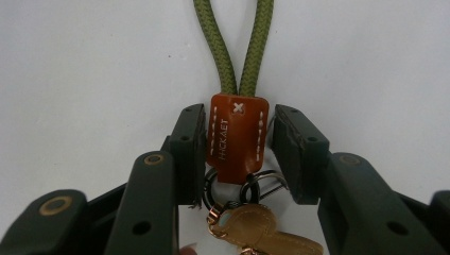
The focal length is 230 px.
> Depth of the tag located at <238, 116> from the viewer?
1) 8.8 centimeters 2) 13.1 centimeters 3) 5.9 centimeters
1
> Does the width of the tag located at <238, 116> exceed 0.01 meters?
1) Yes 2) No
1
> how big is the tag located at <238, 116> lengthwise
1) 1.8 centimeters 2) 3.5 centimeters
2
